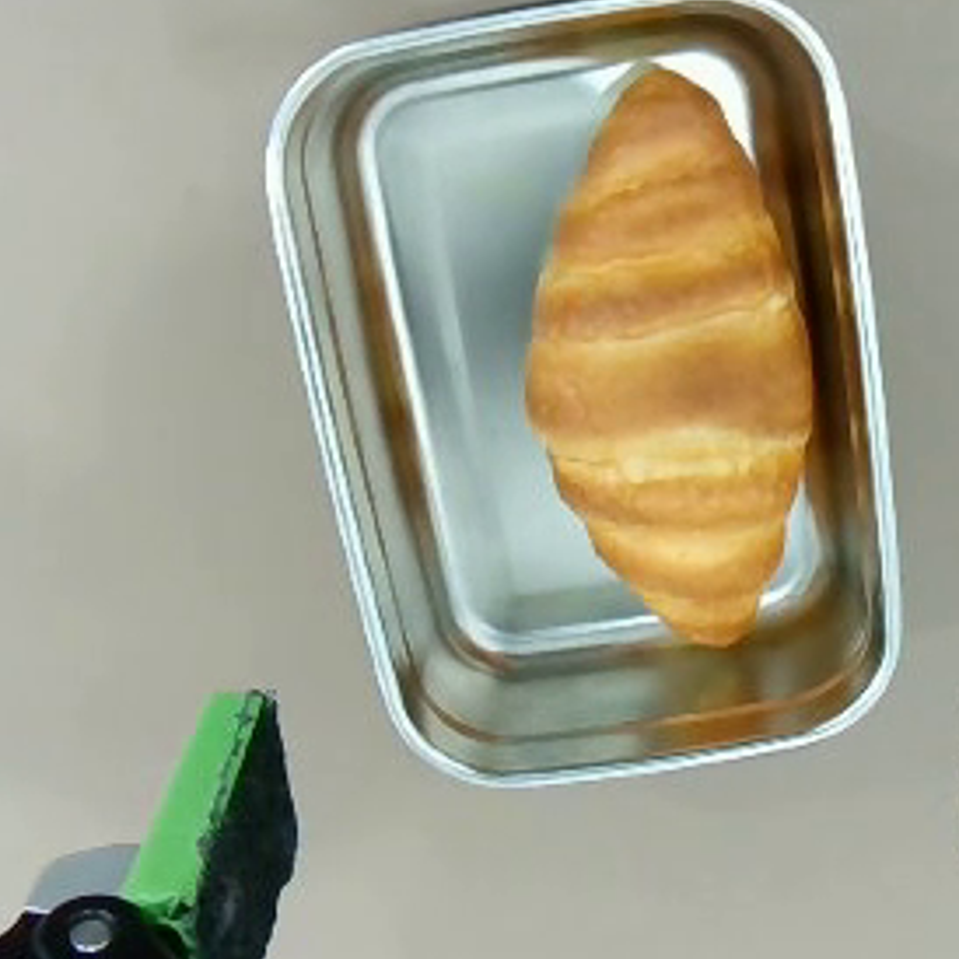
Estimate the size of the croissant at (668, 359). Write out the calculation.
Actual span: about 13.8 cm
Endpoints: (668, 71), (668, 621)
Apparent span = 621 - 71 = 550 px
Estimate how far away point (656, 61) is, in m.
0.312
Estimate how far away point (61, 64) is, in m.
0.316
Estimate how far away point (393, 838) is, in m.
0.379
